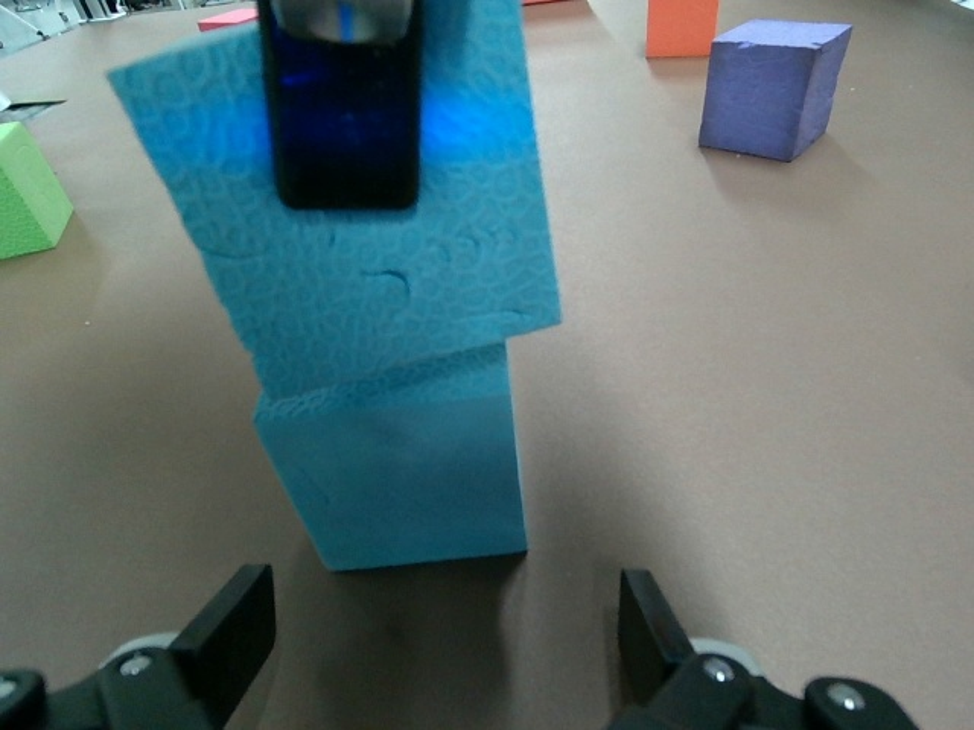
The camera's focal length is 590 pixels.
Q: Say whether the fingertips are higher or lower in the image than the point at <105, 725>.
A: higher
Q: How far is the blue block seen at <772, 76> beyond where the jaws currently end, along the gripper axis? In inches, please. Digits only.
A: 7.5
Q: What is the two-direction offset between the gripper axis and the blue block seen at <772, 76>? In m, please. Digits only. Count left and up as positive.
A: -0.172, 0.204
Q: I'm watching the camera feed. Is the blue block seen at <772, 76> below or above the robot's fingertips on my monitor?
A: above
